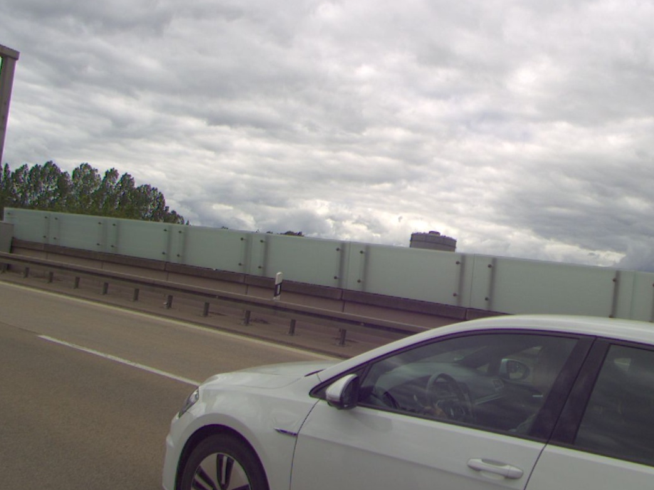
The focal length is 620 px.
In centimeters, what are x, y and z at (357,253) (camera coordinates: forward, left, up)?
(1327, -70, -19)

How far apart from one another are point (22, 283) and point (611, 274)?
1557cm

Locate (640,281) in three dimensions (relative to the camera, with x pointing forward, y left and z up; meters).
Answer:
(9.49, -5.13, -0.57)

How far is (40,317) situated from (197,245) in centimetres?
539

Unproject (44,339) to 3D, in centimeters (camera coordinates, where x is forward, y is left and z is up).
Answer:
(929, 388, -129)

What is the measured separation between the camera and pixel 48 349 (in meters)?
8.48

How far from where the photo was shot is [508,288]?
36.3 feet

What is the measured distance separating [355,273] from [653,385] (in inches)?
441

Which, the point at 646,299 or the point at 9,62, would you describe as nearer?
the point at 646,299

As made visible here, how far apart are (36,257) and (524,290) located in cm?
1674

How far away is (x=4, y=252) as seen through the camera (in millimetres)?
22227

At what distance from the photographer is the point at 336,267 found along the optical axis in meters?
13.8

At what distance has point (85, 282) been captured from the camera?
1971 cm

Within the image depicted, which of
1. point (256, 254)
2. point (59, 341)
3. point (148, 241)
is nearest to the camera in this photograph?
point (59, 341)

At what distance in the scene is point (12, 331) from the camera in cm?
970

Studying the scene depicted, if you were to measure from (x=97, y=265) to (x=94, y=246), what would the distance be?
1.90 ft

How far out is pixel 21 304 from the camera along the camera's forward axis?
1362cm

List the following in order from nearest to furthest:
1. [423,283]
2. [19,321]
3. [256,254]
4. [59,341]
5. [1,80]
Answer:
[59,341], [19,321], [423,283], [256,254], [1,80]

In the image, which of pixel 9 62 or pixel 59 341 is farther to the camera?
pixel 9 62

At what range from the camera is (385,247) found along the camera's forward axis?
1291 cm

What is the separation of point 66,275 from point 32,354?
10478 mm

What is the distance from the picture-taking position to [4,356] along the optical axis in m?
7.77

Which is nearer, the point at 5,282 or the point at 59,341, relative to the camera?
the point at 59,341
